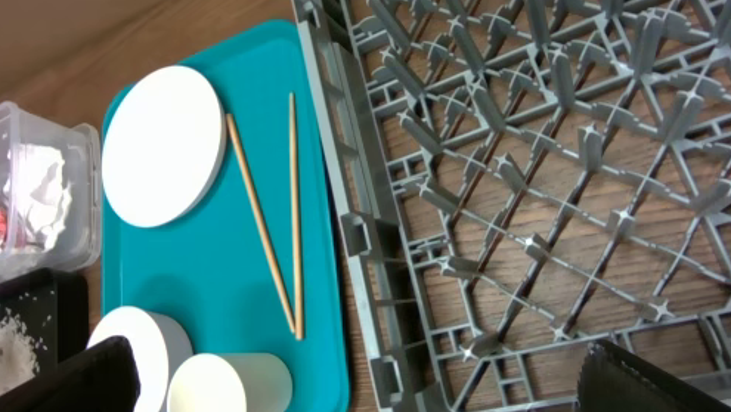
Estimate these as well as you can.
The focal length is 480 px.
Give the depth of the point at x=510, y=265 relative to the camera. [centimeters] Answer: I'd estimate 37.0 centimeters.
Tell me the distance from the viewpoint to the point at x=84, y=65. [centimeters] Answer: Somewhere near 65.2 centimeters.
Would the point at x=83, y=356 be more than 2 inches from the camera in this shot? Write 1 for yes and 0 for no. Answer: 1
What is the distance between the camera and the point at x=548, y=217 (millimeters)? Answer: The camera is 364 millimeters from the point at x=548, y=217.
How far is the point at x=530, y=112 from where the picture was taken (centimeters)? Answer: It's 37.2 centimeters away.
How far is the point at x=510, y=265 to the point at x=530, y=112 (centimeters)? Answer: ~11.9 centimeters
